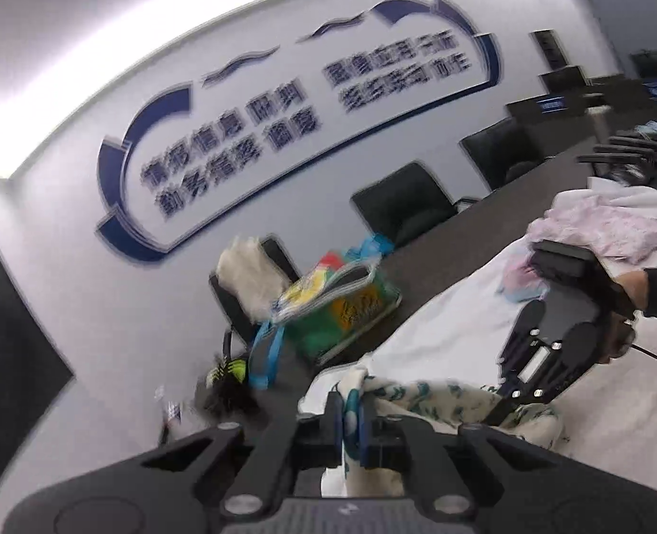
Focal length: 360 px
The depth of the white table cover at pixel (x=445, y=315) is 0.74 m.
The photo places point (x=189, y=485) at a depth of 0.06 m.
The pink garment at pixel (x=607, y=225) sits 0.62 m from the camera.
